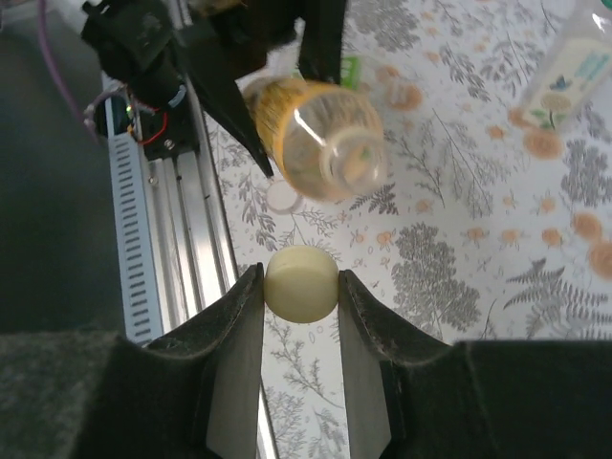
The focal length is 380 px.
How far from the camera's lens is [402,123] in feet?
1.527

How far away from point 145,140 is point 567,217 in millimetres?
506

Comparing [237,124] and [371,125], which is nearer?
[371,125]

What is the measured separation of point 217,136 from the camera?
0.487 metres

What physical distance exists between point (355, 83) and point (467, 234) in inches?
8.43

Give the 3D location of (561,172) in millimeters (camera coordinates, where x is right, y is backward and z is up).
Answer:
(286, -419, 62)

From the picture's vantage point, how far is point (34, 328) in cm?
41.5

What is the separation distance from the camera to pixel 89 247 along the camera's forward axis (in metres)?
0.447

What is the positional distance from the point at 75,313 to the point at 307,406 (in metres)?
0.278

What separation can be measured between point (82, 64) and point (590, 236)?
2.324 feet

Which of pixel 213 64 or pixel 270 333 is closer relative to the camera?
pixel 270 333

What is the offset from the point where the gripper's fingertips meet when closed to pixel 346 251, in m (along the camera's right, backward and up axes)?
(0.044, -0.263, -0.006)

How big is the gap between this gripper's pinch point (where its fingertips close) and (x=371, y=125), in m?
0.094

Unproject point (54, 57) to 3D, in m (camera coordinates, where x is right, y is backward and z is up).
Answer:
(-0.392, -0.577, 0.264)

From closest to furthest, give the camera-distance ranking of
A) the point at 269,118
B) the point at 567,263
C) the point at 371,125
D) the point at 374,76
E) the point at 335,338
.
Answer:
1. the point at 335,338
2. the point at 371,125
3. the point at 269,118
4. the point at 567,263
5. the point at 374,76

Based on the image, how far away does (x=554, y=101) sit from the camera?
0.396m

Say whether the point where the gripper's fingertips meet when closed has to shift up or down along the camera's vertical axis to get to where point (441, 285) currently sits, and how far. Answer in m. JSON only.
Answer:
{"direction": "down", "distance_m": 0.040}

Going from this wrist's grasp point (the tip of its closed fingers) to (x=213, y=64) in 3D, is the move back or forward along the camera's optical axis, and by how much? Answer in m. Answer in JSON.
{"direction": "forward", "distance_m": 0.062}

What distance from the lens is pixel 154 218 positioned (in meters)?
0.452

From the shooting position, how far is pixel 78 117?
525 mm

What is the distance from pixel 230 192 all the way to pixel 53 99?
327 millimetres

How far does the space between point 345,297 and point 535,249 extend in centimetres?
34.5

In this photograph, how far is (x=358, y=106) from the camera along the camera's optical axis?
7.69 inches

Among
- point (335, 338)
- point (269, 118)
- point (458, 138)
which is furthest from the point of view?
point (458, 138)

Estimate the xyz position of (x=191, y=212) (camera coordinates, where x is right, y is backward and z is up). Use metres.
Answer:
(-0.139, -0.450, 0.018)

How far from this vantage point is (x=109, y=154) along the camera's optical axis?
19.49 inches

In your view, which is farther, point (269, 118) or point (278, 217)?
point (278, 217)
